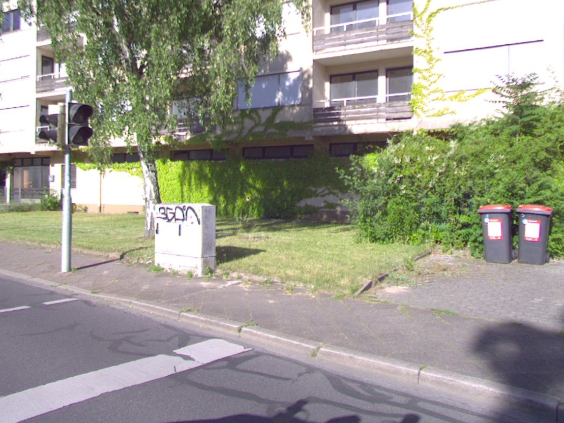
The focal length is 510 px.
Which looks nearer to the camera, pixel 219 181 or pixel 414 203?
pixel 414 203

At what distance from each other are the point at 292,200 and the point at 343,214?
7.52 ft

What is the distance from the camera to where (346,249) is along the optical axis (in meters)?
10.8

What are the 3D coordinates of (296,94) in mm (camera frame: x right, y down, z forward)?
(556, -4476, 19703)

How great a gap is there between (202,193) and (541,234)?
53.7 feet

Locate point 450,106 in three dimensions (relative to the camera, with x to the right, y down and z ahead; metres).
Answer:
(5.62, -3.42, 17.00)

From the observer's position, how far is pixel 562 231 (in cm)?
1002

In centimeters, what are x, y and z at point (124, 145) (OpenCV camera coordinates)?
(-329, -135, 1040)

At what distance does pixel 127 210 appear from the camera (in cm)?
2575

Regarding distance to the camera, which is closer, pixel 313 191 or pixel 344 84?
pixel 313 191

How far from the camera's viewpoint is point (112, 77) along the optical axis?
11.0 m

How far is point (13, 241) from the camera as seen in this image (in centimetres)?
1332

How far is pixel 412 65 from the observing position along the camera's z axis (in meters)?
18.9

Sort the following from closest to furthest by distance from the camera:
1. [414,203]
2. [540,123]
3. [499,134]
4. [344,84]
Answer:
[540,123]
[414,203]
[499,134]
[344,84]

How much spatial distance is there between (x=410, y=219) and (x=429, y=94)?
7431 mm

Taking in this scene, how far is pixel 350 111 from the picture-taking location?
61.5 ft

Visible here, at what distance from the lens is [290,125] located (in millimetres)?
19754

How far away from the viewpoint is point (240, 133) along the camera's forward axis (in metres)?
20.9

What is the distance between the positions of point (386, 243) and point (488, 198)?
2319 millimetres

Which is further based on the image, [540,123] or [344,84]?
[344,84]

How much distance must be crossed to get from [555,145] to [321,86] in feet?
37.1

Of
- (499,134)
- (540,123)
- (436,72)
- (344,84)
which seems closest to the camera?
(540,123)

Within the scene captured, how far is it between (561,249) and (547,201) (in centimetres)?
92
